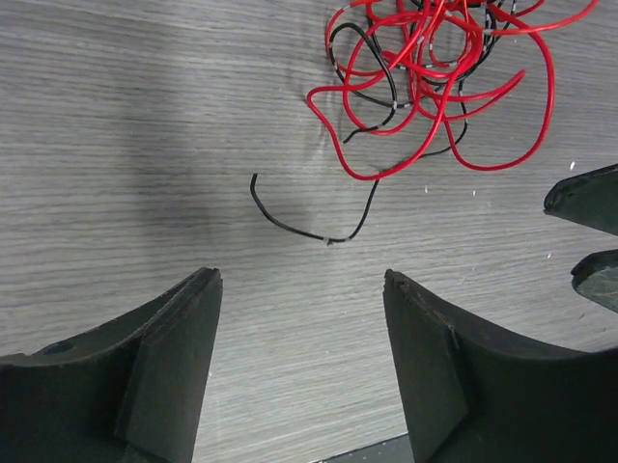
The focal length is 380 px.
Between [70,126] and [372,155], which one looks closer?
[70,126]

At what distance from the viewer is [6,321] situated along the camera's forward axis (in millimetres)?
139

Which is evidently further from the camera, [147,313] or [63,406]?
[147,313]

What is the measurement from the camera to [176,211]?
0.151 metres

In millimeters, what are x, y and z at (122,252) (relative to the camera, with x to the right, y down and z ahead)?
(-73, 7, 147)

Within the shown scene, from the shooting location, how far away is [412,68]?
0.419 feet

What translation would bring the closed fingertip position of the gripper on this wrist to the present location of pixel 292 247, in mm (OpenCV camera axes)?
(-5, -12, 27)

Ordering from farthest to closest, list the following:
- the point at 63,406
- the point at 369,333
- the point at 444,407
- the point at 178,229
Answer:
the point at 369,333 → the point at 178,229 → the point at 444,407 → the point at 63,406

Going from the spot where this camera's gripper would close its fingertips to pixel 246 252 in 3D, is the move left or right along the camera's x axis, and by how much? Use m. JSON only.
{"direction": "left", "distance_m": 0.025}

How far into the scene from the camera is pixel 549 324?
0.944ft

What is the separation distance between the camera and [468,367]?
0.238ft

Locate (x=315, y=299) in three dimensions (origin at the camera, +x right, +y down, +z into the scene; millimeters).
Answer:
(3, 33, 192)

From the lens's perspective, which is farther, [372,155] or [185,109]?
[372,155]

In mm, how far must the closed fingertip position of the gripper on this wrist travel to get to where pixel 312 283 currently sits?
39

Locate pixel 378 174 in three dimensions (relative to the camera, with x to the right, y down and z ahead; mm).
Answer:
(32, -28, 181)

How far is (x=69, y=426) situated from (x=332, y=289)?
0.477 feet

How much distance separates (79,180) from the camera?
0.134 meters

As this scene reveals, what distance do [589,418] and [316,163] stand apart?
136mm

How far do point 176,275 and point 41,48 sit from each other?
91 mm

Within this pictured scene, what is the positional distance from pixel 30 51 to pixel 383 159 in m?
0.140

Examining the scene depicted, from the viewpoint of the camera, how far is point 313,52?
0.151 m

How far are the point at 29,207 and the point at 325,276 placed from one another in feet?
0.410

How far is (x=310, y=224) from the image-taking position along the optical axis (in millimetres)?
176

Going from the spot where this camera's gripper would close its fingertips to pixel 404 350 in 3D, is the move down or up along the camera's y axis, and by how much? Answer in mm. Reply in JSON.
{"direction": "down", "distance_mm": 18}

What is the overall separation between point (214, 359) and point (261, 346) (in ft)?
0.075

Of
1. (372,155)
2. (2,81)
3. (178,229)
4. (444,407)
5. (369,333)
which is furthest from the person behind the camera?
(369,333)

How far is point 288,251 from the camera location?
0.176 meters
